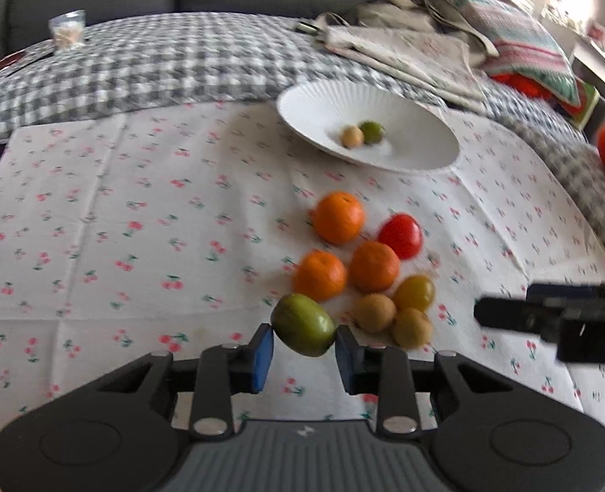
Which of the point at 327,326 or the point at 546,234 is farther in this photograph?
the point at 546,234

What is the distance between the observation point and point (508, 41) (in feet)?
1.703

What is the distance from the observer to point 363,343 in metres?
0.203

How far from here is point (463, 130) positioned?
1.447 feet

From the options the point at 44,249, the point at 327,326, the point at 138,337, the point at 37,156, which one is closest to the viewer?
the point at 327,326

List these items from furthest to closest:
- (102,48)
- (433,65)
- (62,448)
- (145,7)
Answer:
(145,7) → (433,65) → (102,48) → (62,448)

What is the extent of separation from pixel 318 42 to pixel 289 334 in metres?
0.533

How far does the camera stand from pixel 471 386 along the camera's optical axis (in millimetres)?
77

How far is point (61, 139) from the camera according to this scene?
0.314 metres

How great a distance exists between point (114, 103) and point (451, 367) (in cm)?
45.5

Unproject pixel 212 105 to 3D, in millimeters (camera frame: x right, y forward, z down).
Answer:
(-118, 383, -185)

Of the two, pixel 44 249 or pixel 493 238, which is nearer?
pixel 44 249

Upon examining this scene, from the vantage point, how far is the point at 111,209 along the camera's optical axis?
252 millimetres

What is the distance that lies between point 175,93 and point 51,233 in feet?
0.801

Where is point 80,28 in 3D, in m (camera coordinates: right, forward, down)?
(-0.423, 0.396, -0.420)

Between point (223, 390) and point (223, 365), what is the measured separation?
1.4 cm

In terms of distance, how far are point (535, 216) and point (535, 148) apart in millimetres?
178

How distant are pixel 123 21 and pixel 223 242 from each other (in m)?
0.758

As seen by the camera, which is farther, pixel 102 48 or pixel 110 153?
pixel 102 48

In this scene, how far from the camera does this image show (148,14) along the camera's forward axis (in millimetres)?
635

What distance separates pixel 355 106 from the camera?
400mm

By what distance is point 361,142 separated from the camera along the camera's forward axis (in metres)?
0.368

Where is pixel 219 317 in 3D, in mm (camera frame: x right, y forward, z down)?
(-55, 204, 47)
